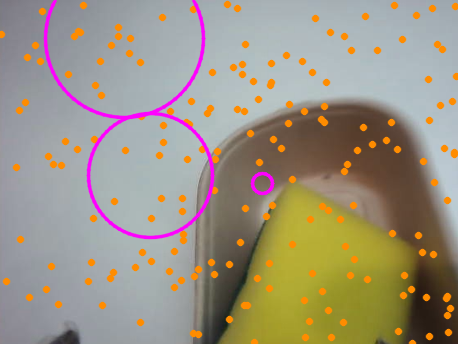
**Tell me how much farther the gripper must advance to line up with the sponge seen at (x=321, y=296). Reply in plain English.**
Moving straight along its axis, the tool tip reaches the level of the sponge seen at (x=321, y=296) after 47 millimetres.

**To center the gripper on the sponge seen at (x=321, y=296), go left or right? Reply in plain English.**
Aligning the TCP with the sponge seen at (x=321, y=296) requires a shift to the right.

